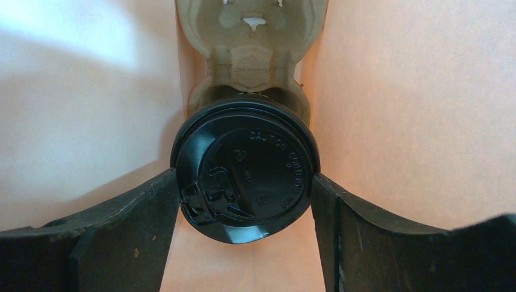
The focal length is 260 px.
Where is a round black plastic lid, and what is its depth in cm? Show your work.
Location: (244, 159)
Opposite edges: (181, 193), (314, 142)
Size in pixels = √((314 − 181)² + (193 − 142)²) = 142 px
Real size ≈ 7.7 cm
Depth = focal length × real size ÷ size in pixels = 260 × 7.7 ÷ 142 = 14.1 cm
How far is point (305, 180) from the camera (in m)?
0.137
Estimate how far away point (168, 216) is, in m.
0.126
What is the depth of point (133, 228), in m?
0.092
